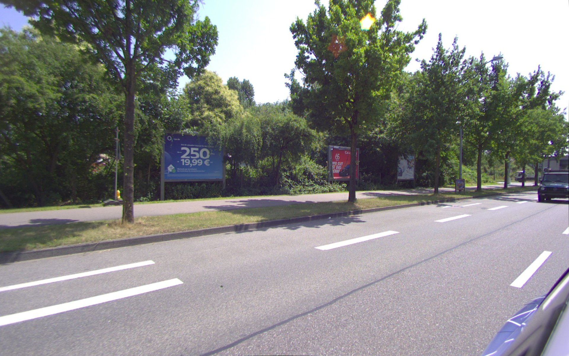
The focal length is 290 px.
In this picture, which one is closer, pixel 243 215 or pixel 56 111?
pixel 243 215

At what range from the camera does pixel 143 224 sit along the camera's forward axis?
764 cm

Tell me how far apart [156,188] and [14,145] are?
21.2ft

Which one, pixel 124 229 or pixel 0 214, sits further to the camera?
pixel 0 214

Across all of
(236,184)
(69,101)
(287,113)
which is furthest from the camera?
(236,184)

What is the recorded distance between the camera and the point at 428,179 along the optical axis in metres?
33.3

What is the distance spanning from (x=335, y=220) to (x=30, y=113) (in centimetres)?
1292

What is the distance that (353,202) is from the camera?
1382cm

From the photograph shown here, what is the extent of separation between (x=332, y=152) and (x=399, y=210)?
1230cm

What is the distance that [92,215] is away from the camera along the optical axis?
30.2ft

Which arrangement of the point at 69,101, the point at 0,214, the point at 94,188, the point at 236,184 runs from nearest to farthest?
the point at 0,214 < the point at 69,101 < the point at 94,188 < the point at 236,184

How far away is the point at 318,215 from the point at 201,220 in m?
3.97

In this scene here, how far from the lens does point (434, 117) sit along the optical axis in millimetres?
20656

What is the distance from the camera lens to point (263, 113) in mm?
19475

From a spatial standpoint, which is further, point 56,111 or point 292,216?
point 56,111

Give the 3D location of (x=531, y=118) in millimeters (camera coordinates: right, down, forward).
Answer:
(26200, -5608, 30776)

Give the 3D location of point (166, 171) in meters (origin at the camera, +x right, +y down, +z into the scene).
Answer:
(-6.42, -0.15, 16.49)

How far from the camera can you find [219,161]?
60.2 feet

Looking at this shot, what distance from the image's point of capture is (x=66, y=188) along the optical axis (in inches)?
641

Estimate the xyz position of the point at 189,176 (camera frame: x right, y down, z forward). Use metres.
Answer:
(-5.35, 0.08, 17.26)

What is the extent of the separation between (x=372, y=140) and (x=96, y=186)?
74.4ft

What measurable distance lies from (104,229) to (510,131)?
33.6 m

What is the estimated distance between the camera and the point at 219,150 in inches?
703
